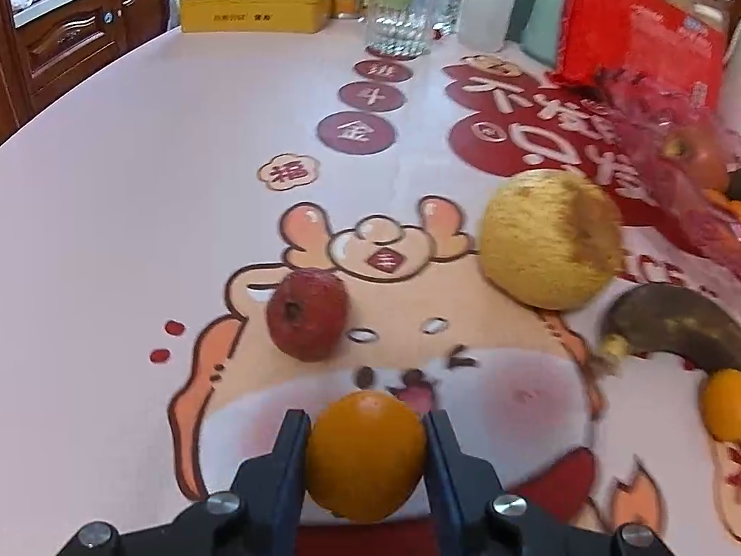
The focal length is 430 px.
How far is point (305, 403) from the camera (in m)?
0.157
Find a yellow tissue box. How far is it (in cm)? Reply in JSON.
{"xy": [265, 5], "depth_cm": 40.1}
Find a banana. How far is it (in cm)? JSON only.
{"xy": [683, 322], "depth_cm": 16.9}
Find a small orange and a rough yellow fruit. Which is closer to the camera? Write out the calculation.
Small orange: at (367, 446), depth ≈ 9.6 cm
Rough yellow fruit: at (550, 233), depth ≈ 15.8 cm
Compare the depths: 9.6 < 15.8
Answer: small orange
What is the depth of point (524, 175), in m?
0.173
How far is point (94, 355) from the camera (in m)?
0.157
